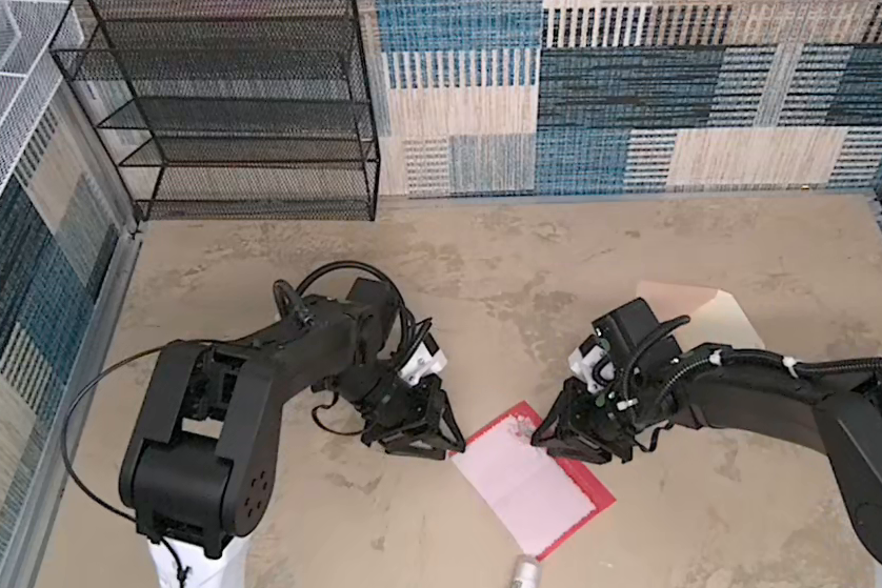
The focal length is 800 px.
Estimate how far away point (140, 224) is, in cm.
123.9
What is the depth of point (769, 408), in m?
0.63
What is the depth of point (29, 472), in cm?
99.8
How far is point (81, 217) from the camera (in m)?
1.14
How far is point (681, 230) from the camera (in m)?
1.20
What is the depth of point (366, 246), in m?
1.17
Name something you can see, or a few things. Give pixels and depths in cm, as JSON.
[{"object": "black wire mesh shelf", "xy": [215, 101], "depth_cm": 111.7}]
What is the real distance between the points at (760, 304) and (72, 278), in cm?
95.8
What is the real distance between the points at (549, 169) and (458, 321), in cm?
28.5
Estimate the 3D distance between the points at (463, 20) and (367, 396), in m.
0.50
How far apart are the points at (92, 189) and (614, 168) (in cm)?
78.1
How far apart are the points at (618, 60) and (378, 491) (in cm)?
64.4
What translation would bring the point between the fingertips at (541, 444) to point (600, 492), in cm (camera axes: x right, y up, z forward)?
6.8, -5.3, -1.8
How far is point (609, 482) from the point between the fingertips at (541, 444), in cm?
9.0
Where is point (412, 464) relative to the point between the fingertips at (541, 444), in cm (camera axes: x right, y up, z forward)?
-15.4, -2.5, 0.5
